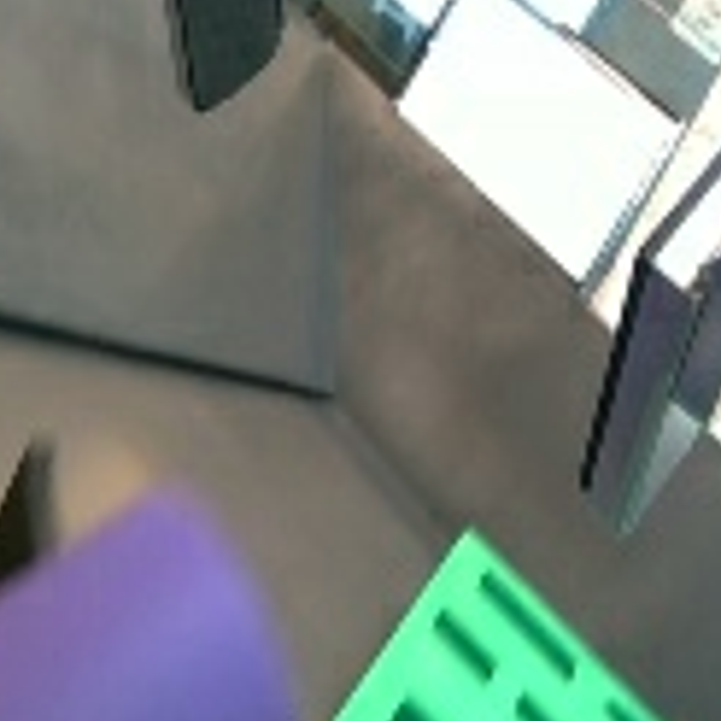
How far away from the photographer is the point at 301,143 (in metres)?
0.65

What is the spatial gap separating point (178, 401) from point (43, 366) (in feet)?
0.27

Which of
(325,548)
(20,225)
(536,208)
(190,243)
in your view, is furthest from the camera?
(536,208)

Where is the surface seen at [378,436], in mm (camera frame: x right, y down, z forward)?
(12, 40, 631)

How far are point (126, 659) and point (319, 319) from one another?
1.667ft

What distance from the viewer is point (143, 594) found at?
0.460 ft

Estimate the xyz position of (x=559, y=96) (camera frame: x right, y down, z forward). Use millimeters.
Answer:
(549, -544, 2543)

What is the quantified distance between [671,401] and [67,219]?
372 millimetres

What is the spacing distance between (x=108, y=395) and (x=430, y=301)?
0.27 m

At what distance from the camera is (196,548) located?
14.7 cm

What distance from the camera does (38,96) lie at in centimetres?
43.5

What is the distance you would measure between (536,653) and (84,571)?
0.941 feet

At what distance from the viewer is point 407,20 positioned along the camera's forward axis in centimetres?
433.4

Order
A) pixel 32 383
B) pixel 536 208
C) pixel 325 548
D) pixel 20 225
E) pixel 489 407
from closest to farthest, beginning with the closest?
pixel 32 383 < pixel 20 225 < pixel 325 548 < pixel 489 407 < pixel 536 208

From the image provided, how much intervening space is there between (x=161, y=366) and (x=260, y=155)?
156mm

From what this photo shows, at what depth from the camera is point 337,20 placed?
432.8 cm

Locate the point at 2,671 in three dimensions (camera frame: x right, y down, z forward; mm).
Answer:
(-51, 33, 129)

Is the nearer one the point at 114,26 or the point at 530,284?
the point at 114,26

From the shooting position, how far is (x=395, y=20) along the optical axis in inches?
171.81

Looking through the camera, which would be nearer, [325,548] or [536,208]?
[325,548]

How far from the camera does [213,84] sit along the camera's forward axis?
160mm

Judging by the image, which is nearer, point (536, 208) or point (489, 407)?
point (489, 407)

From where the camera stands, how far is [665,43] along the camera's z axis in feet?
13.34
